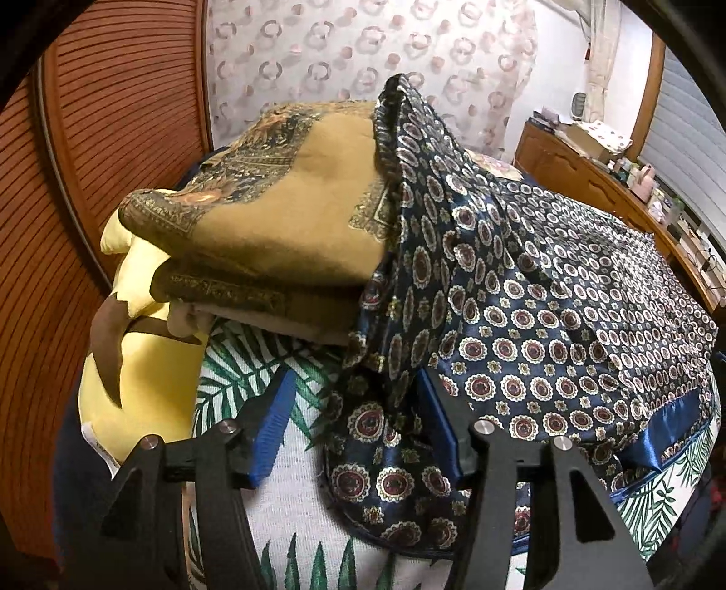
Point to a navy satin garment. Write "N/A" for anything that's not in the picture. 544,317
